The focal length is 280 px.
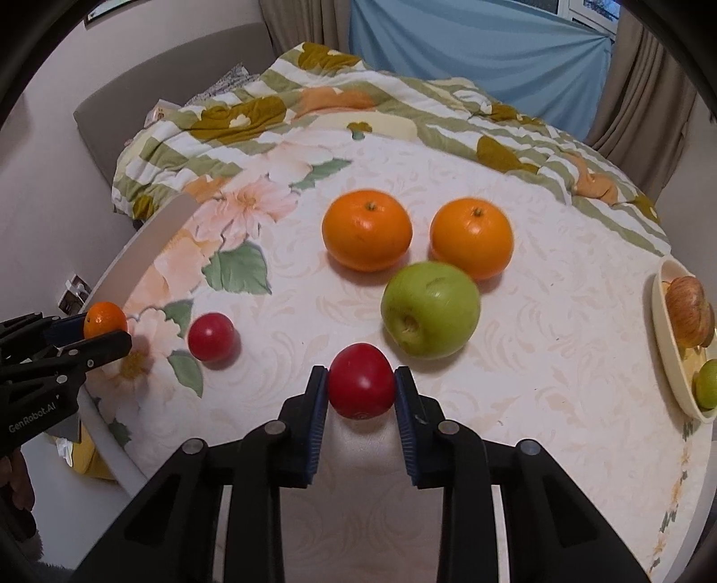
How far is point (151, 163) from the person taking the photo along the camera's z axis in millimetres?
581

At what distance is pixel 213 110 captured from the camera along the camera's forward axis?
645 millimetres

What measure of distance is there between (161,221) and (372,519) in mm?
272

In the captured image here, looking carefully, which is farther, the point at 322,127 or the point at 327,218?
the point at 322,127

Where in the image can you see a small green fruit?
(708, 384)

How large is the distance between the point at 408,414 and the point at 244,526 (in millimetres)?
60

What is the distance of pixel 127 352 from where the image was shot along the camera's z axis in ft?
0.434

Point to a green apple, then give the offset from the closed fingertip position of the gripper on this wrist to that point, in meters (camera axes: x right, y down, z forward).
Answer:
(430,310), offset (0.032, -0.035, -0.003)

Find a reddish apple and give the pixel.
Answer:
[688,310]

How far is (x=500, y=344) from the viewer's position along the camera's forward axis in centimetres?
16.0

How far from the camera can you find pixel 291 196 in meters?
0.235

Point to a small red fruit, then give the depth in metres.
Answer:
(362,387), 0.107 metres

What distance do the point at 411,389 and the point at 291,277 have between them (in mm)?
125

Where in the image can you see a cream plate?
(668,354)

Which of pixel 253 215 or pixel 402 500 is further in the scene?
pixel 253 215

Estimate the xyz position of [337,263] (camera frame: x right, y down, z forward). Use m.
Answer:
(-0.016, -0.031, 0.195)

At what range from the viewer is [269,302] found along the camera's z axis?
0.181 m

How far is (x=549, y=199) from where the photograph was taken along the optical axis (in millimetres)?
235

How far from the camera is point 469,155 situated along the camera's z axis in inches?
22.03

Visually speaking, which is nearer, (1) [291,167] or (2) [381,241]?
(2) [381,241]

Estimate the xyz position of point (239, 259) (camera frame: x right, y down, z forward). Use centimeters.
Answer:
(-9.5, -3.7, 20.1)

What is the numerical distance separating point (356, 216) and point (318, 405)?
11.2 centimetres

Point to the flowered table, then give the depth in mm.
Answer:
(538, 341), 159 mm
